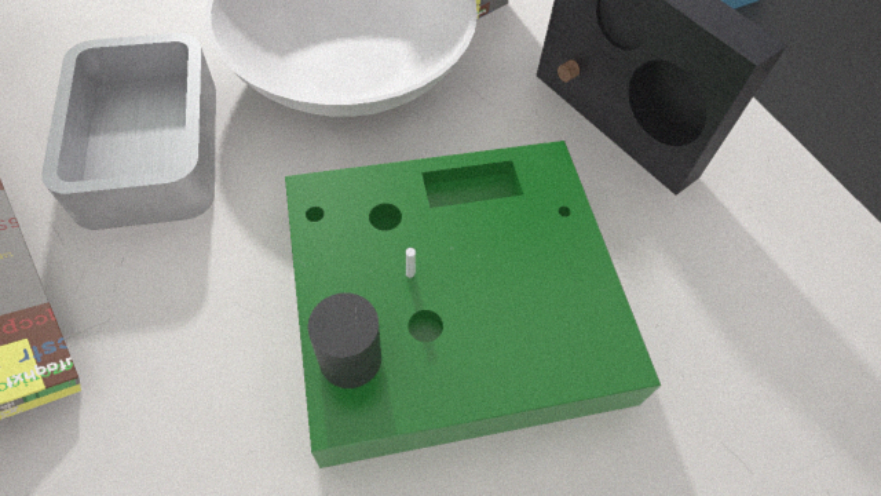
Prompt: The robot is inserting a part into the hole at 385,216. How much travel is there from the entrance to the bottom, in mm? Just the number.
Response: 13

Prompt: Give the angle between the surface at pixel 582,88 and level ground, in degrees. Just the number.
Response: 90

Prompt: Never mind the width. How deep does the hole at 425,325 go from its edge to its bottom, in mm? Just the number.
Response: 9

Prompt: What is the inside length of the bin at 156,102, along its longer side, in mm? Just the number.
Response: 93

